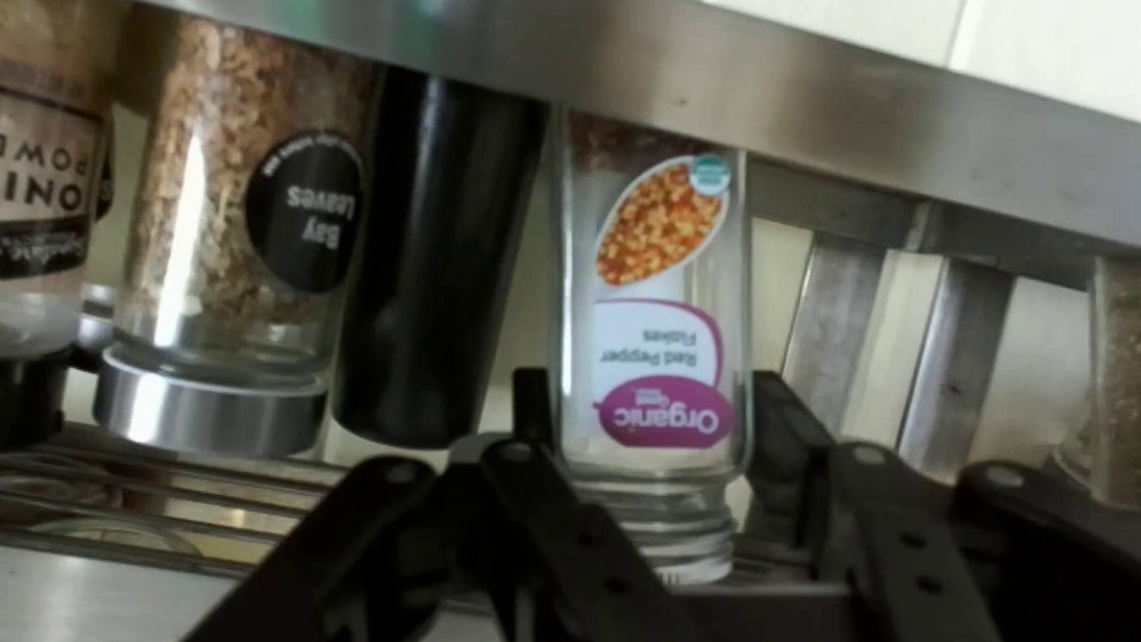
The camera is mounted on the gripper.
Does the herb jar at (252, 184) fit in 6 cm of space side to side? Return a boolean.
True
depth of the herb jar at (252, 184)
The camera is 13.5 cm from the herb jar at (252, 184).
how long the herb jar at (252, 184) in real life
About 7.5 cm, I think.
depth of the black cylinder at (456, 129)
15.5 cm or so.
